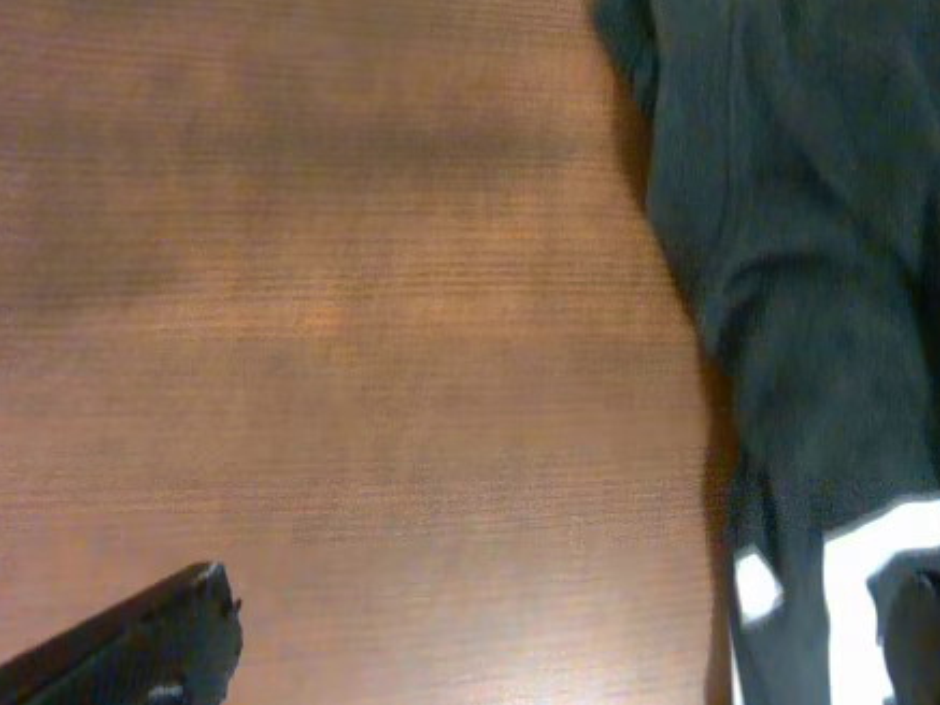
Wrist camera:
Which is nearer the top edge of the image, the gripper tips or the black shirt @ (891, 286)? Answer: The black shirt @ (891, 286) is nearer the top of the image than the gripper tips.
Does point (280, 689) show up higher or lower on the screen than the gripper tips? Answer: In the picture, point (280, 689) appears lower than the gripper tips.
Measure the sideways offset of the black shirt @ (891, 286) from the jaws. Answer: Best guess: 0.096 meters to the right.
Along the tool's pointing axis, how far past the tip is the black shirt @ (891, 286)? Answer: 0.122 meters or so.
